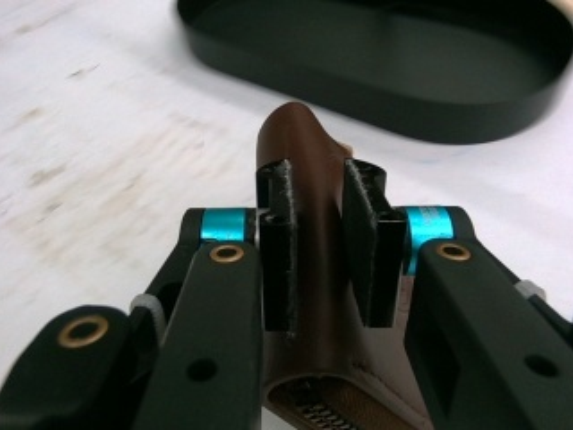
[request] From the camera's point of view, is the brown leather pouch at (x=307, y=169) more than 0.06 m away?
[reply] yes
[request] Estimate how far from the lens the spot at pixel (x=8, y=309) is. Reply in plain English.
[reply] The camera is 0.191 m from the spot at pixel (x=8, y=309).
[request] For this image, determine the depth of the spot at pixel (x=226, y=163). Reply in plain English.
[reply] Somewhere near 0.236 m.
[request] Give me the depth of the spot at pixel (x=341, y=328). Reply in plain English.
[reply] That's 0.094 m.
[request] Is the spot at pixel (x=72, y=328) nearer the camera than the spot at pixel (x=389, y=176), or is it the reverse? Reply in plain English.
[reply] I'd say the spot at pixel (x=72, y=328).
